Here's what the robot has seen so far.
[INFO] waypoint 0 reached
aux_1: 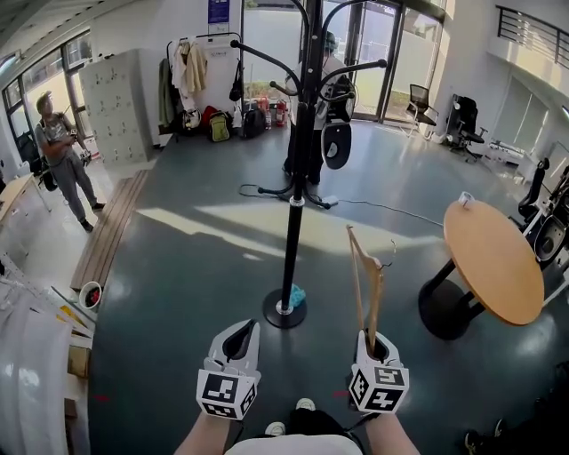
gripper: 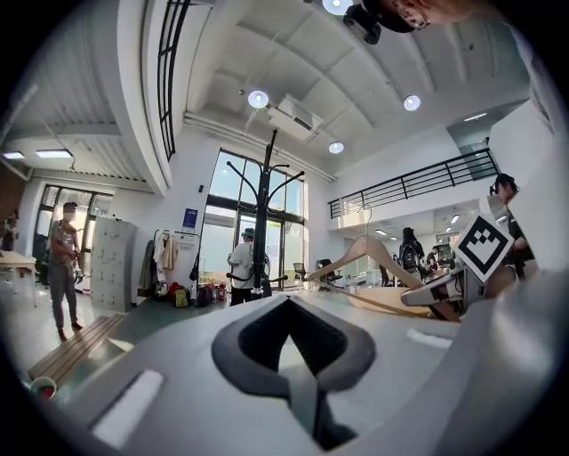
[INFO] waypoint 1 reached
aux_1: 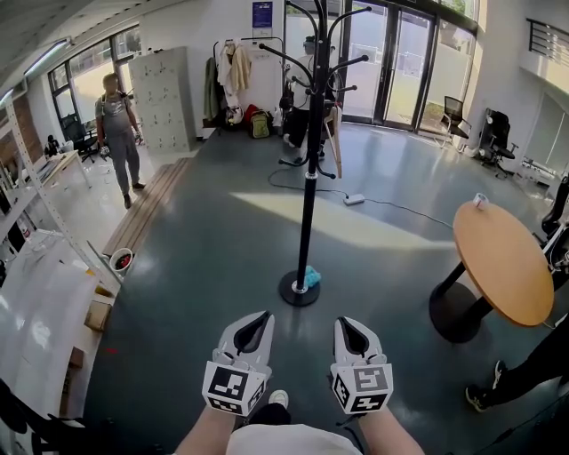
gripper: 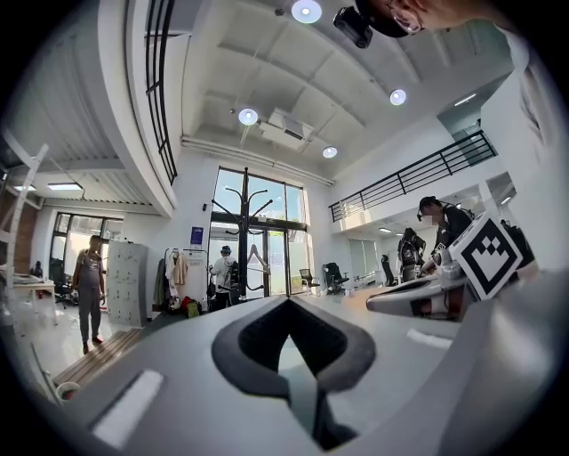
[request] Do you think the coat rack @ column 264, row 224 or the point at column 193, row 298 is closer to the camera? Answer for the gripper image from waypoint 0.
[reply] The coat rack @ column 264, row 224
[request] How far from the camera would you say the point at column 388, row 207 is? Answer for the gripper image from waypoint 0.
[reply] ~356 cm
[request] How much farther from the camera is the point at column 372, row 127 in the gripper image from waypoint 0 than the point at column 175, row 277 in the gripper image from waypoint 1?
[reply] 161 cm
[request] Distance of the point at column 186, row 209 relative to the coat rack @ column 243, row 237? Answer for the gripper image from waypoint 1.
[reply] ~329 cm
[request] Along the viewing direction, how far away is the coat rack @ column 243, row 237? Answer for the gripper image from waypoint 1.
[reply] ~74 cm
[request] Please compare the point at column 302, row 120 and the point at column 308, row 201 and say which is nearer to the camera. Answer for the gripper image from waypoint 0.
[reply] The point at column 302, row 120
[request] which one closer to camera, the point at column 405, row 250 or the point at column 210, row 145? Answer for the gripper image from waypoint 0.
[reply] The point at column 405, row 250
